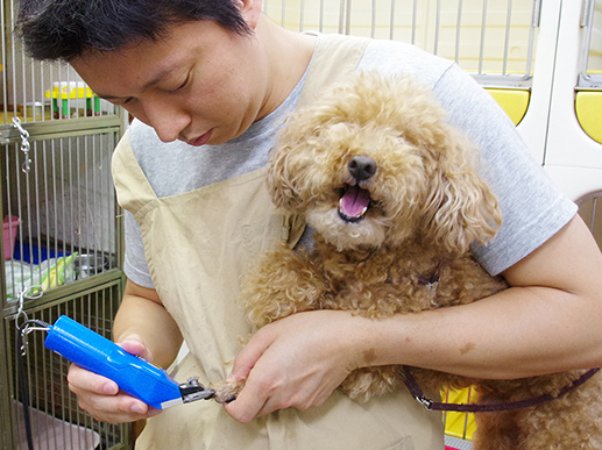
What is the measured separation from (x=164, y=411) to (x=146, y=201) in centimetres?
31

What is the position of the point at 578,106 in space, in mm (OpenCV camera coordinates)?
(628, -269, 1324)

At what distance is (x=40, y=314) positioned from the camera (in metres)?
1.72

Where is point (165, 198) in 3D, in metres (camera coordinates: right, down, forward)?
(-0.20, -0.04, 0.85)

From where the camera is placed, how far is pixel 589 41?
4.38 ft

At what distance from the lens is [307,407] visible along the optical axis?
2.36ft

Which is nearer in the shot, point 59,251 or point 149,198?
point 149,198

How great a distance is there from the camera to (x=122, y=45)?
637 millimetres

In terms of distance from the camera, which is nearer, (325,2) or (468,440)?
(468,440)

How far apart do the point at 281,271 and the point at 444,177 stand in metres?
0.25

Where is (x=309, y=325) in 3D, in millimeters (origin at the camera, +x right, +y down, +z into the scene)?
(10, 129, 740)

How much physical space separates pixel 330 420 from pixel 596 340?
356mm

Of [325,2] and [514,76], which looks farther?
[325,2]

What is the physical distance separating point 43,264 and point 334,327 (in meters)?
1.31

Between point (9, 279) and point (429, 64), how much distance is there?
1.40 meters

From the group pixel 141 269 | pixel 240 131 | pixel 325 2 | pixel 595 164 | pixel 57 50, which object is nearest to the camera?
pixel 57 50

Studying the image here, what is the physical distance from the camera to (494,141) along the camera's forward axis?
75cm

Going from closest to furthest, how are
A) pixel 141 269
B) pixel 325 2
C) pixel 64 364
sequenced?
1. pixel 141 269
2. pixel 64 364
3. pixel 325 2

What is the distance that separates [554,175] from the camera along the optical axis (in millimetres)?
1350

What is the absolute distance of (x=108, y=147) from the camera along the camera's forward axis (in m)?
1.88

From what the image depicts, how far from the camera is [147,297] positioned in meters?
1.01

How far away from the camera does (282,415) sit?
75 centimetres

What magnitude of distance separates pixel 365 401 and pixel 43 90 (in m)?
1.36
